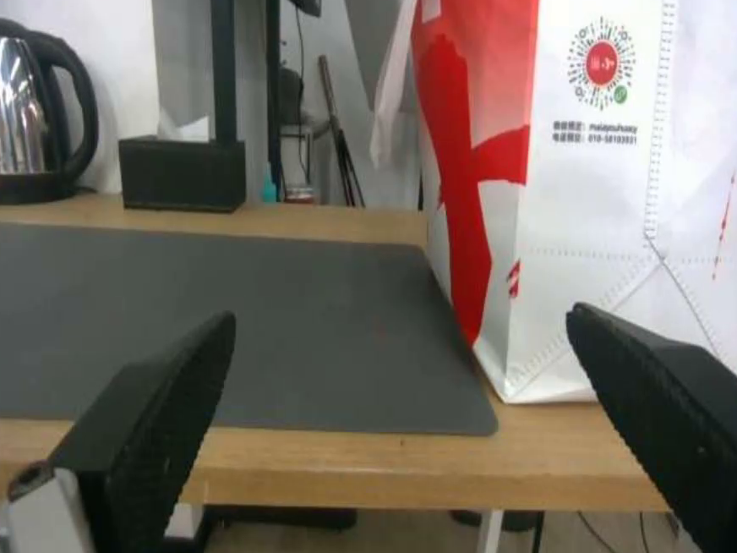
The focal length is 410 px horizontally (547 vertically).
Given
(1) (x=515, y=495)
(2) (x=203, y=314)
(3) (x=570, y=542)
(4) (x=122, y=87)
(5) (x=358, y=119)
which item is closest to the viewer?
(1) (x=515, y=495)

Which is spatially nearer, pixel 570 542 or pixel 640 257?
pixel 640 257

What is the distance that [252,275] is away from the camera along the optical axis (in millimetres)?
523

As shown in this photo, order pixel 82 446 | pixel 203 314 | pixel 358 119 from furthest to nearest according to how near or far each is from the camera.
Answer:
pixel 358 119, pixel 203 314, pixel 82 446

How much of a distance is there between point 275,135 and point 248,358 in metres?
1.24

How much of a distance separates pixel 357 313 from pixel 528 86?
238mm

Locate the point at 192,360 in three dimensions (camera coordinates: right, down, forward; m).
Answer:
(-0.039, 0.014, 0.092)

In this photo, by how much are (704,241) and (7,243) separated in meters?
0.78

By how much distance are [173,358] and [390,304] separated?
15.15 inches

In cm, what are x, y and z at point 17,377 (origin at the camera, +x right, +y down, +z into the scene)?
(-26.9, 5.8, 31.5)

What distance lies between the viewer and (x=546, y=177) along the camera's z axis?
11.24 inches

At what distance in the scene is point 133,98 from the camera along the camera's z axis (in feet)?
2.75

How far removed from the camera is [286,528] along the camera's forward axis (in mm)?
1265

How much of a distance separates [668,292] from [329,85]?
2652 millimetres

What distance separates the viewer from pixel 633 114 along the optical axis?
10.82 inches

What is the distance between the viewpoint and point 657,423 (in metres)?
0.09

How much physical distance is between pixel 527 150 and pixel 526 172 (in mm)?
11

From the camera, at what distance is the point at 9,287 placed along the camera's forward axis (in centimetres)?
45.5

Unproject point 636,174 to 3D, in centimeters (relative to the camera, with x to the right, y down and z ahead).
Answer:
(18.1, -5.1, 28.0)

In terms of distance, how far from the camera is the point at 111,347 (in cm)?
36.0

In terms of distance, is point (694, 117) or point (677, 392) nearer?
point (677, 392)

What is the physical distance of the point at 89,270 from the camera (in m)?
0.50

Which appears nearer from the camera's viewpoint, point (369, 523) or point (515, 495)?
point (515, 495)
